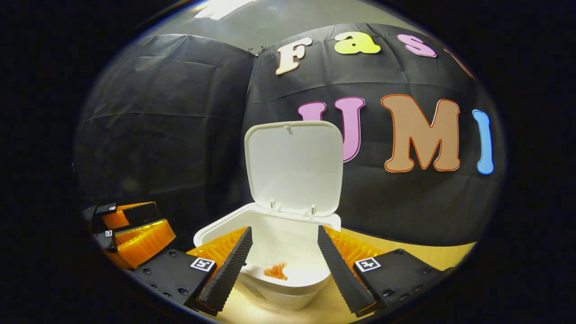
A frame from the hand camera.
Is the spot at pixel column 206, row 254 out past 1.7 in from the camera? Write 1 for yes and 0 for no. 1
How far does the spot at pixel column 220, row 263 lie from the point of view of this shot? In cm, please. About 7.7 cm
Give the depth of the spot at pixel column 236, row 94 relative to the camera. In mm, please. About 885 mm
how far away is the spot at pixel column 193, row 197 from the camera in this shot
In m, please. About 0.890 m
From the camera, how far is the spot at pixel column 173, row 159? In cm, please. About 81.0 cm
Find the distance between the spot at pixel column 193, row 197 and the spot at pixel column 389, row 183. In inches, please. About 45.0 in
